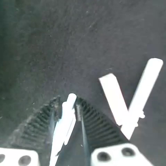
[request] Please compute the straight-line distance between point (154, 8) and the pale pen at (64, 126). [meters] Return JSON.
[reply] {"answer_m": 0.152}
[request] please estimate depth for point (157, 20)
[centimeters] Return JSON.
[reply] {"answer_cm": 17.2}
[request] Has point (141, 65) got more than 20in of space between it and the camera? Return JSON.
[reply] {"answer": false}
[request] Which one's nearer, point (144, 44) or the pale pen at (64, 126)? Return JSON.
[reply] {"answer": "pale pen at (64, 126)"}
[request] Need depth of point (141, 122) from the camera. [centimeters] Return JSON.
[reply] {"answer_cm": 20.6}
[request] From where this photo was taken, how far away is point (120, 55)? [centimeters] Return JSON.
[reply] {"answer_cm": 18.0}
